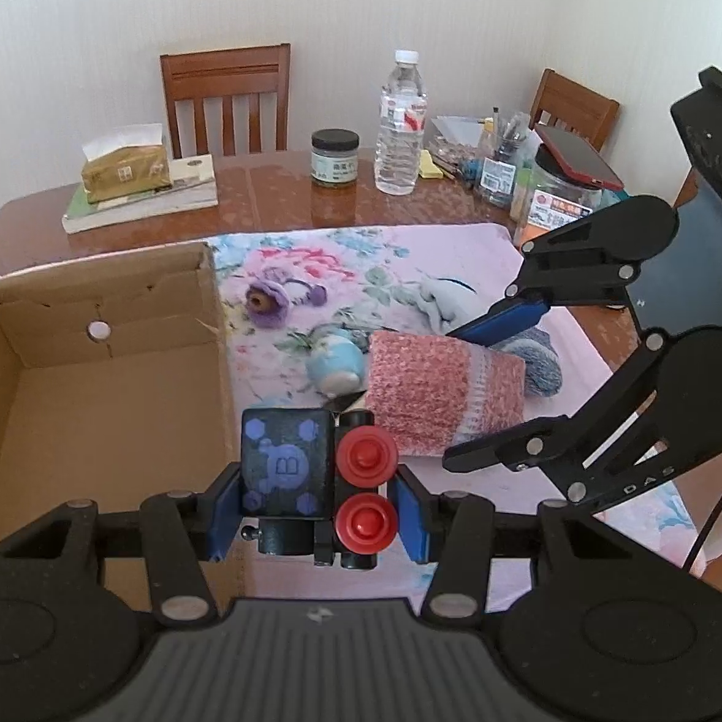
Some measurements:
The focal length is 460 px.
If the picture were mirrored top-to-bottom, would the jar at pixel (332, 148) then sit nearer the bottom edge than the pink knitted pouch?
yes
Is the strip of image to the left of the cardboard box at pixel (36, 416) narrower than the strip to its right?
yes
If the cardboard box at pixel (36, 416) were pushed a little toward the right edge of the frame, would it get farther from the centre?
no
